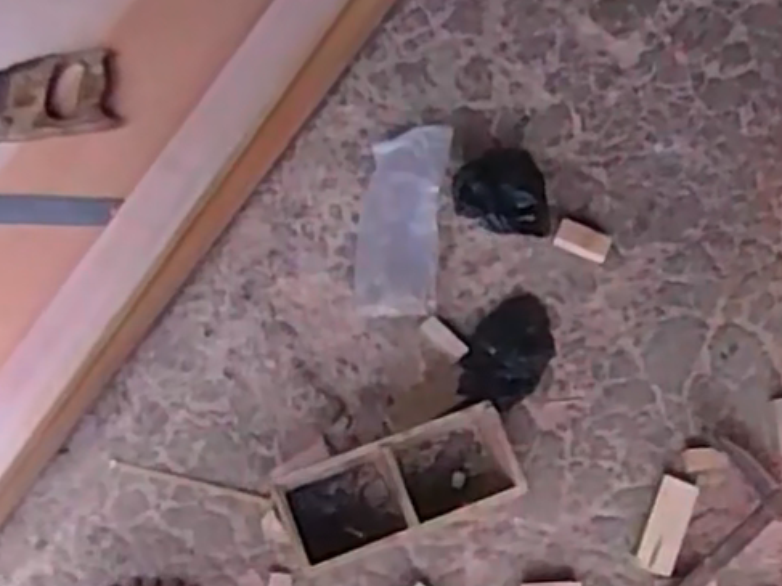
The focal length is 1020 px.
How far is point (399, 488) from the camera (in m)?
1.272
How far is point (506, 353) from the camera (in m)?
1.379
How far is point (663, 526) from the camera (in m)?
1.366
